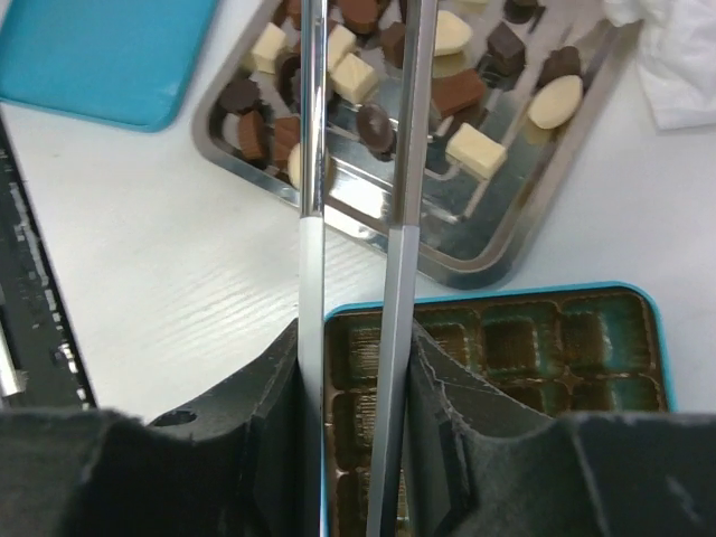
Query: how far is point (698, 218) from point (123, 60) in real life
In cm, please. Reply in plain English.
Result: A string stretched from point (123, 60) to point (698, 218) would measure 44.0 centimeters.
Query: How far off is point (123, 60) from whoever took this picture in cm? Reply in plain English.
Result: Point (123, 60) sits 39.4 centimeters from the camera.
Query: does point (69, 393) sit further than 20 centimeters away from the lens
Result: yes
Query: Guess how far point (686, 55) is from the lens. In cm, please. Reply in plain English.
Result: The distance between the camera and point (686, 55) comes out to 29.4 centimeters.
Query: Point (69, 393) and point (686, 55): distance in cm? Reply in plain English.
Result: A string stretched from point (69, 393) to point (686, 55) would measure 46.9 centimeters.
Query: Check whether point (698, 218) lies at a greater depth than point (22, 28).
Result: no
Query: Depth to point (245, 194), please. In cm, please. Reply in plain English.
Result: Point (245, 194) appears at a camera distance of 35.6 centimeters.
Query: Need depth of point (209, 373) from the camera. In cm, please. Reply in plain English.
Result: The distance between the lens and point (209, 373) is 33.5 centimeters.
